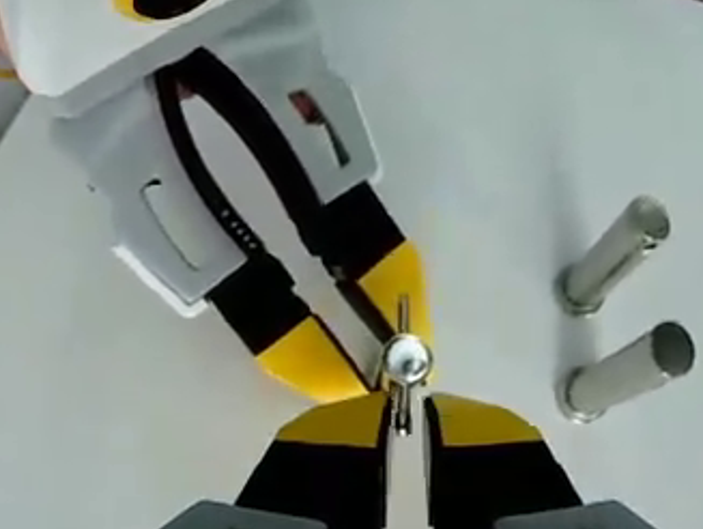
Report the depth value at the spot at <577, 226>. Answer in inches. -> 8.3
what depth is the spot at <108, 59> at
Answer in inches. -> 3.2
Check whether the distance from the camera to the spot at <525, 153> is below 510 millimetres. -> Yes.
